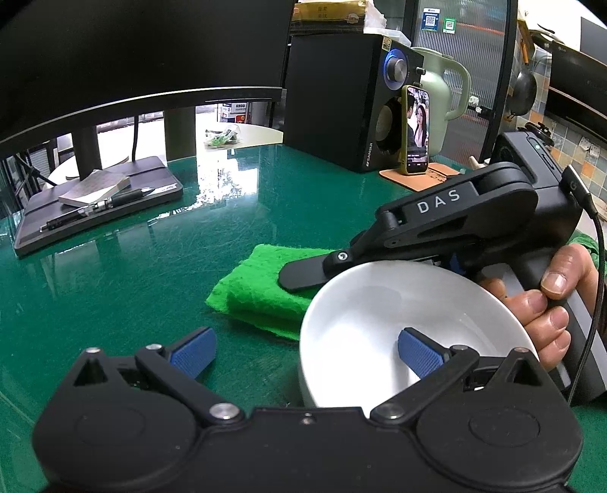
**Question:** i need the depth for pixel 408,421
A) 2.2 inches B) 1.1 inches
**Answer:** A

**Question:** How far away does pixel 372,150 sit from the point where this was shot?
A) 2.2 inches B) 8.5 inches C) 16.5 inches D) 4.3 inches
**Answer:** C

**Question:** Depth estimate for pixel 195,288, please.
A) 1.7 inches B) 3.6 inches C) 7.5 inches
**Answer:** C

**Question:** distance from camera to pixel 95,176?
A) 22.6 inches B) 45.3 inches C) 11.3 inches D) 90.7 inches
**Answer:** C

**Question:** the camera and pixel 339,378 less than 8.8 inches apart?
A) Yes B) No
**Answer:** A

**Question:** Pixel 95,176 and pixel 372,150: distance?
A) 11.2 inches B) 16.4 inches
**Answer:** B

